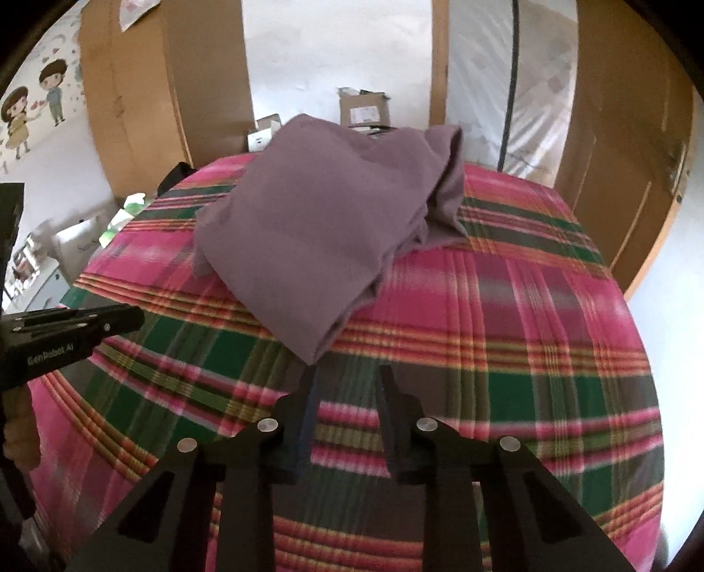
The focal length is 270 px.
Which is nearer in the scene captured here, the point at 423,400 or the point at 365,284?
the point at 423,400

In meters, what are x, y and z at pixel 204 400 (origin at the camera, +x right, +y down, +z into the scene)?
(-0.102, 0.067, 0.160)

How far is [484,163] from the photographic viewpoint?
4.495 ft

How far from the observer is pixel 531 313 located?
0.198 meters

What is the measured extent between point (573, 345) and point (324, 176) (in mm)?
252

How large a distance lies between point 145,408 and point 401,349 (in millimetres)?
200

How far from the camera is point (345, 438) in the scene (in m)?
0.144

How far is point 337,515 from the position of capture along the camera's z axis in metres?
0.114

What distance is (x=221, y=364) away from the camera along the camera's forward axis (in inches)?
7.07

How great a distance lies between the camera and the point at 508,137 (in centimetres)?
118.3

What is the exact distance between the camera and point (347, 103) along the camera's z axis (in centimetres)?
100.0

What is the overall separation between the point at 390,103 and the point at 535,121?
2.909ft

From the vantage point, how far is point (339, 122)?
1.177 metres

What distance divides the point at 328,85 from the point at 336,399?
4.739 ft

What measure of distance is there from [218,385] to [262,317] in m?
0.059

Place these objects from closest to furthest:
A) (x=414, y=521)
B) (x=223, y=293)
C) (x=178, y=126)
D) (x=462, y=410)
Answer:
(x=414, y=521) → (x=462, y=410) → (x=223, y=293) → (x=178, y=126)

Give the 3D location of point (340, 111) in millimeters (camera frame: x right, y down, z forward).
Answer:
(-49, -878, 1025)

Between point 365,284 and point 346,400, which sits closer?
point 346,400

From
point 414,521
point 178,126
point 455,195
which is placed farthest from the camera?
point 178,126

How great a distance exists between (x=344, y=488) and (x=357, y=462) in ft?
0.058

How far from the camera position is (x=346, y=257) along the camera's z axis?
0.616 ft

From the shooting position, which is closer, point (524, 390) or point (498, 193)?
point (524, 390)

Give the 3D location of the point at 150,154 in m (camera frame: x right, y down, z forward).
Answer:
(-0.953, -0.704, 0.882)
